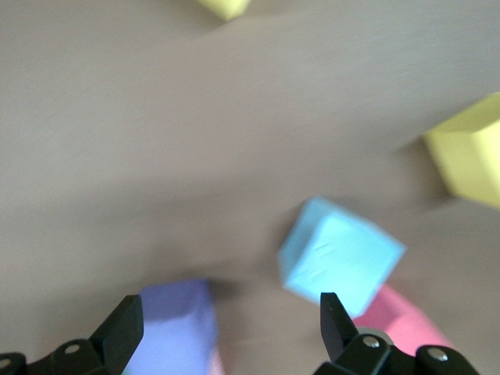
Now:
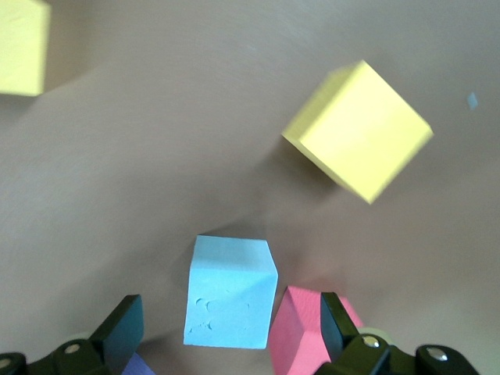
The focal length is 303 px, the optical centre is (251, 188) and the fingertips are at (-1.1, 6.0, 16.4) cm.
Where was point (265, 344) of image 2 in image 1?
[362, 311]
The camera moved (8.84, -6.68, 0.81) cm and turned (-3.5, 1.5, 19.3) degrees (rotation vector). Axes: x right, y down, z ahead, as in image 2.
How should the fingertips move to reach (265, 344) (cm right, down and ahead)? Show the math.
Same point in image 1: (362, 311)
Lens distortion: small
With the camera's turn undone = (362, 311) rotated by (3.5, -1.5, -19.3) degrees = (382, 249)
Parallax in x = 382 - 265 = 117 px
Pixels from centre = 382 - 251 = 131 px
Depth = (focal length * move right - pixels from centre * move ahead) / parallax = (303 * 8.84 - 131 * 0.81) / 117 = (2678.52 - 106.11) / 117 = 2572.41 / 117 = 22.0 cm
Right of the camera = (x - centre x) * depth / focal length = (265 - 251) * 22.0 / 303 = 1.0 cm
Down from the camera = (y - centre y) * depth / focal length = (344 - 188) * 22.0 / 303 = 11.3 cm
Offset = (right, down, depth) - fingertips = (1.0, 11.3, 22.0) - (-1.1, 6.0, 16.4) = (2.1, 5.3, 5.6) cm
Between the fingers? no
